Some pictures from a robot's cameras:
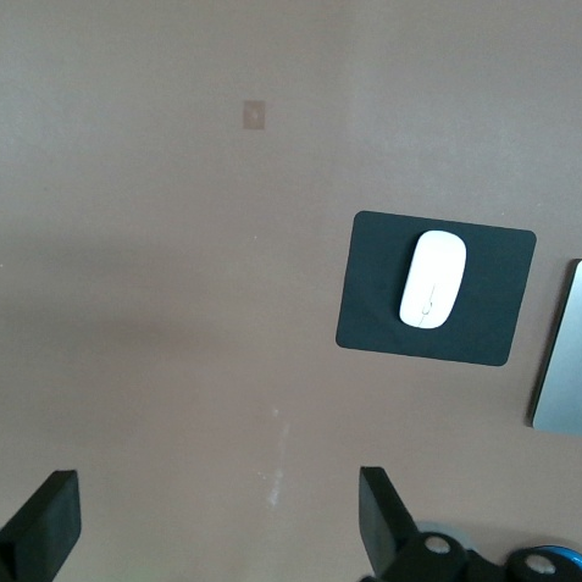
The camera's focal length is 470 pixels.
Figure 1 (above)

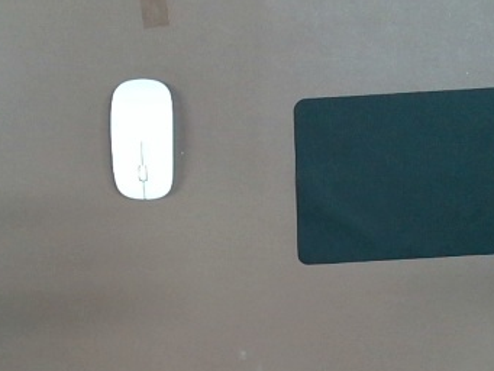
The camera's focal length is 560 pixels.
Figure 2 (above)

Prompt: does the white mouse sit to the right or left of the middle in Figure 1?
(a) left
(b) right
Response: b

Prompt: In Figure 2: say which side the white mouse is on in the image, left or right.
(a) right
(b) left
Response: b

